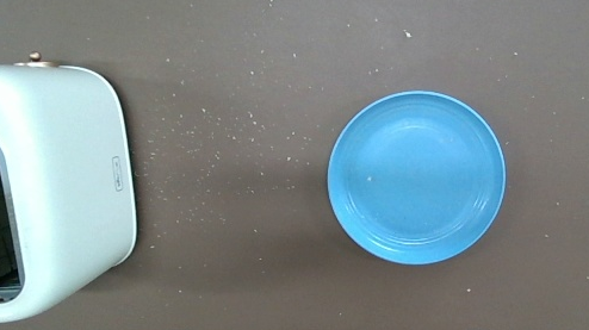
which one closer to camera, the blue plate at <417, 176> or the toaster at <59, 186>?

toaster

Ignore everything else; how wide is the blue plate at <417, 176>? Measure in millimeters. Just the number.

200

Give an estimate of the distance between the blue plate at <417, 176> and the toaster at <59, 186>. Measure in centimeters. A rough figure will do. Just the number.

35

